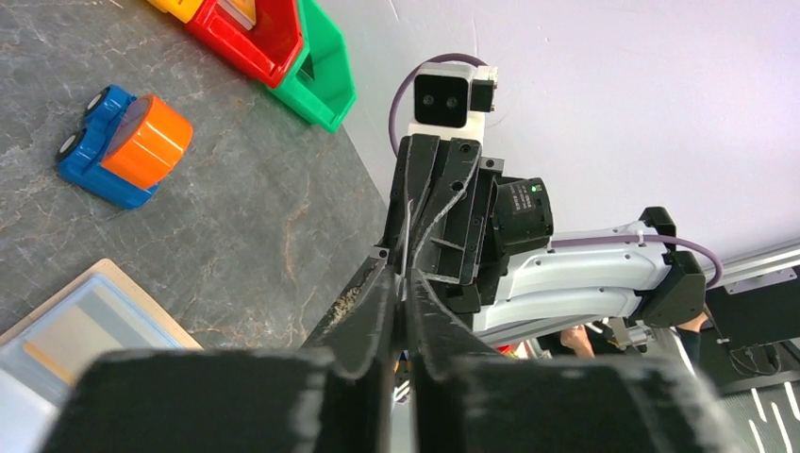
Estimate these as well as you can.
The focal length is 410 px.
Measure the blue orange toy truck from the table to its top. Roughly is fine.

Around 8 cm

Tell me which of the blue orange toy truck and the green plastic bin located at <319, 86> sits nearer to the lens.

The blue orange toy truck

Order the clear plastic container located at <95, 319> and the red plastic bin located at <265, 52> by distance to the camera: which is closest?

The clear plastic container

